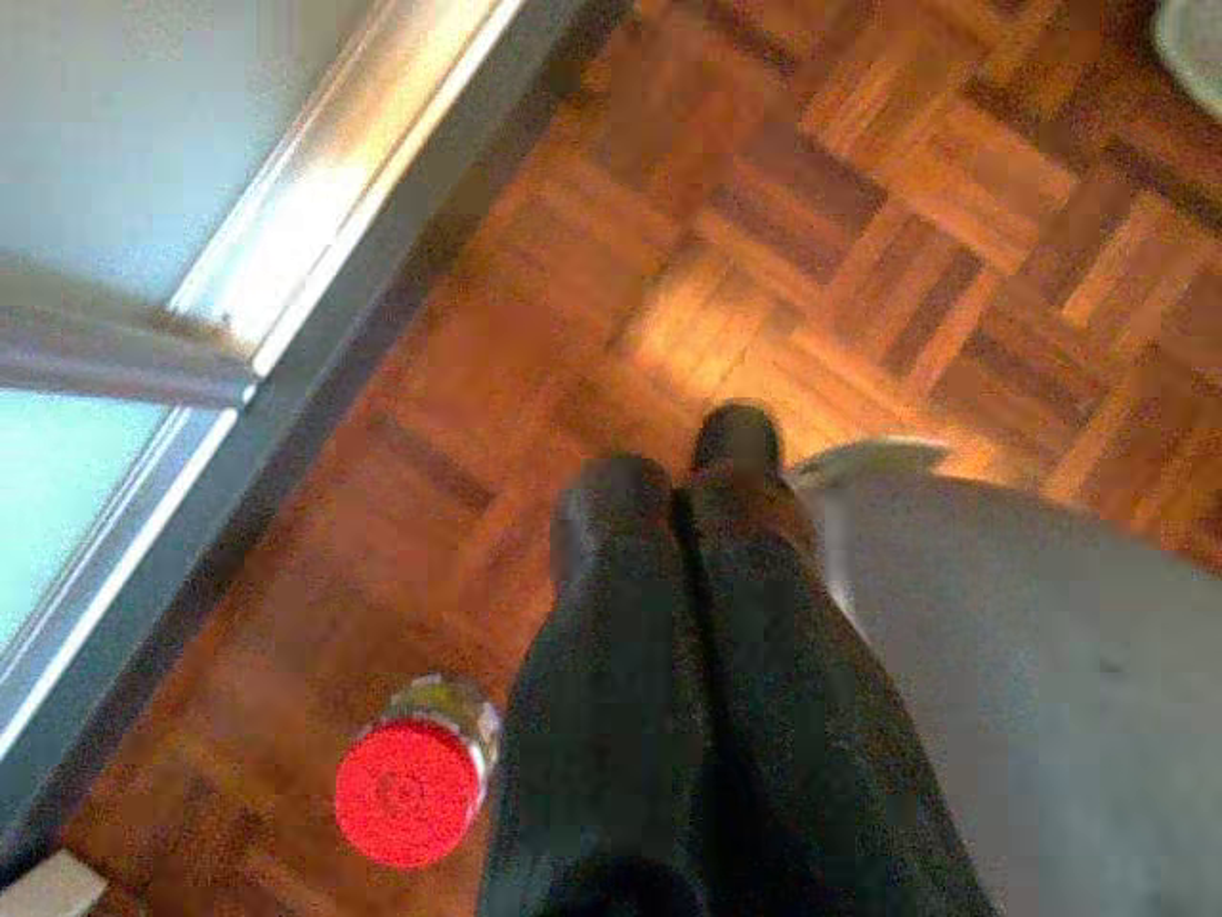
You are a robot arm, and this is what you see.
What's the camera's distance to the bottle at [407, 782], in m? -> 0.488 m.
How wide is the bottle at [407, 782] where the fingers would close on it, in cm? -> 9.0 cm.
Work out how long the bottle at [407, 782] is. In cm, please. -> 14.5 cm.
